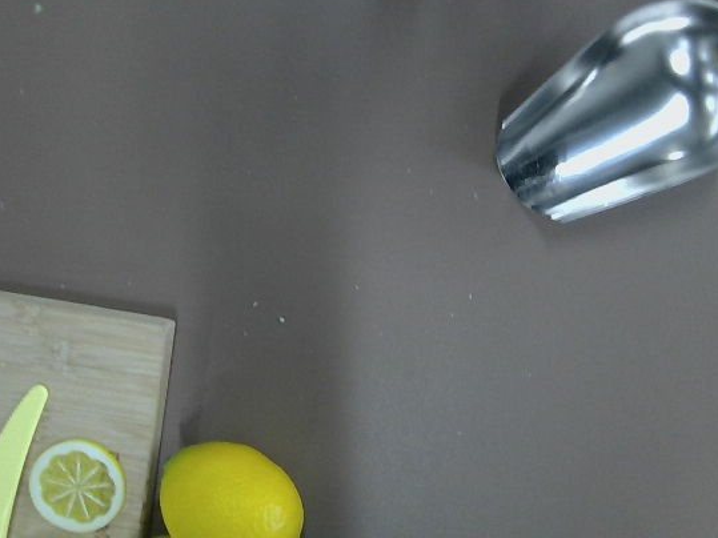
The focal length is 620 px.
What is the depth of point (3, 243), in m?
0.38
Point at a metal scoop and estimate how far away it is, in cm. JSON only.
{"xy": [638, 145], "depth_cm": 31.6}
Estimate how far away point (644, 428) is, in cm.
37.0
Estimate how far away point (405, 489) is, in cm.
38.2
